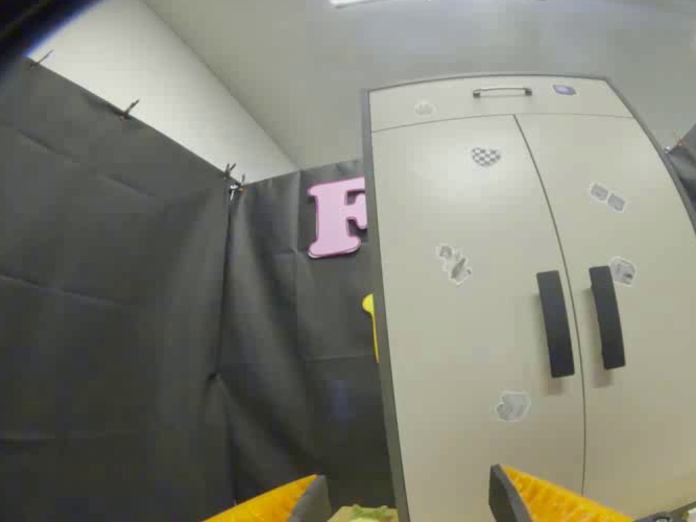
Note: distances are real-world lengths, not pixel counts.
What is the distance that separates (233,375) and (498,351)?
38.88 inches

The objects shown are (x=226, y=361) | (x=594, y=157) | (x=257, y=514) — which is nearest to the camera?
(x=257, y=514)

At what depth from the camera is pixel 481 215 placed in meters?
0.47

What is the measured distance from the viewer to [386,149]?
1.909 feet

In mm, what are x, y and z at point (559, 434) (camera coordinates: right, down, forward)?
(272, 253, 314)

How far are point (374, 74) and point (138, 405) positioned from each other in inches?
96.15

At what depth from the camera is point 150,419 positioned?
0.73 m

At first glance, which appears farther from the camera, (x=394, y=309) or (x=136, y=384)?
(x=136, y=384)

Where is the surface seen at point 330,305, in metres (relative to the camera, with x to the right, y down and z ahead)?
(-0.062, 0.168, 1.121)

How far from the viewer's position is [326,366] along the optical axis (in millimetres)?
1048

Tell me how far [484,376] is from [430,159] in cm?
40.5

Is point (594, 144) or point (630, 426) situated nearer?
point (630, 426)

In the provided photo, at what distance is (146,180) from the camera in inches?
37.27

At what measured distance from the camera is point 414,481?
36.2 centimetres

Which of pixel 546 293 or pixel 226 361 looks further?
pixel 226 361

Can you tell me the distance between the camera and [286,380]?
41.58 inches

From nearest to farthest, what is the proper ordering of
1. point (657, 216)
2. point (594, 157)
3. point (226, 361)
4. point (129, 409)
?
point (657, 216) < point (594, 157) < point (129, 409) < point (226, 361)

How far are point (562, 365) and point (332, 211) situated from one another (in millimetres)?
1058

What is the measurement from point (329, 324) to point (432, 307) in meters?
0.70

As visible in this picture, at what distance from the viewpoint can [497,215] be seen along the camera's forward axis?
0.46 meters

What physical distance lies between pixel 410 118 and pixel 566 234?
1.252ft

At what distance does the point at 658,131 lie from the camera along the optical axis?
1034mm

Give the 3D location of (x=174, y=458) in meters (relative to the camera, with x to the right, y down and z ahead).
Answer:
(-0.557, 0.621, 0.733)
